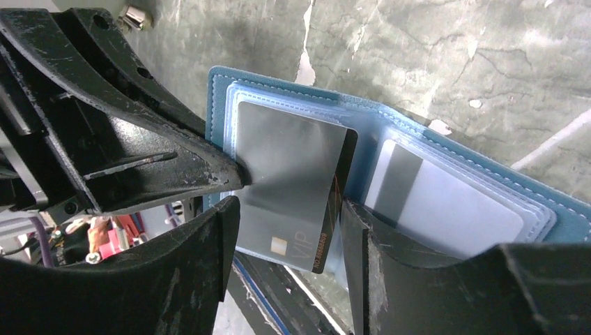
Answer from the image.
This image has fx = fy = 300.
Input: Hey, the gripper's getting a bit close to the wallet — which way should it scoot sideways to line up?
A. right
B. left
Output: A.
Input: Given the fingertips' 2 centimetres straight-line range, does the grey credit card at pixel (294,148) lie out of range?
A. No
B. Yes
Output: B.
